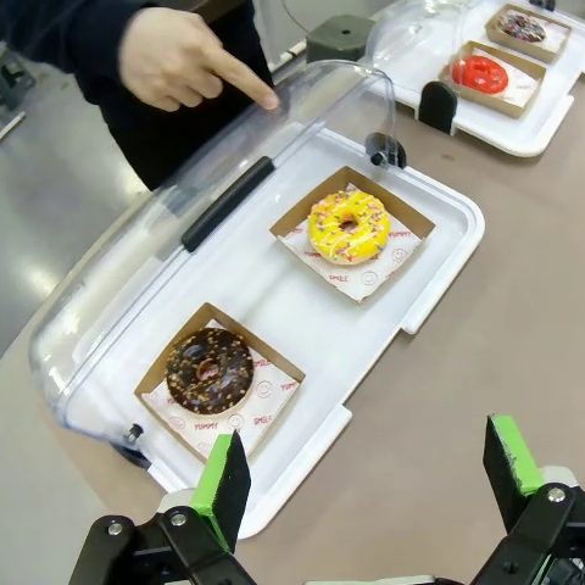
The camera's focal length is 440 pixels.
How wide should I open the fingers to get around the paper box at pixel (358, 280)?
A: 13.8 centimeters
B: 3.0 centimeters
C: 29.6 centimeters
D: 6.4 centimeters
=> A
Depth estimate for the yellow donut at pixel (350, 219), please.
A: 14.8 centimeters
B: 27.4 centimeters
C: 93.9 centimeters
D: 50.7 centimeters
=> D
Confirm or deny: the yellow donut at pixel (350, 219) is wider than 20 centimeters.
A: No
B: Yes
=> A
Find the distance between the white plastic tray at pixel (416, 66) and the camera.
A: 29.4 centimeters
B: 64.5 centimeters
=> B
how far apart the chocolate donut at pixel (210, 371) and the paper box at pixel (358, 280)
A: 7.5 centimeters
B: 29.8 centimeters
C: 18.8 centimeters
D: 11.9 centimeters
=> C
